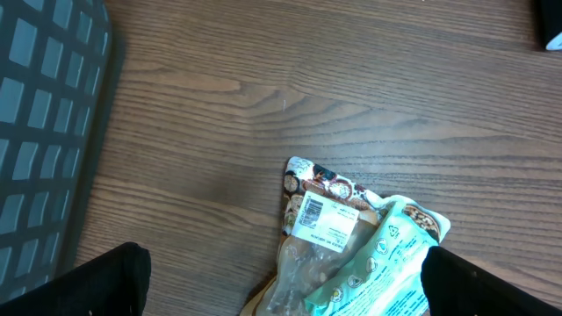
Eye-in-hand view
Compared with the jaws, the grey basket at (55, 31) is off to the left.
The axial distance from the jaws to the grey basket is 5.4 inches.
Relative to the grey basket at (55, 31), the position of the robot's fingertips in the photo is lower.
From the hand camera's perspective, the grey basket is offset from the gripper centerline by 2.6 inches up.
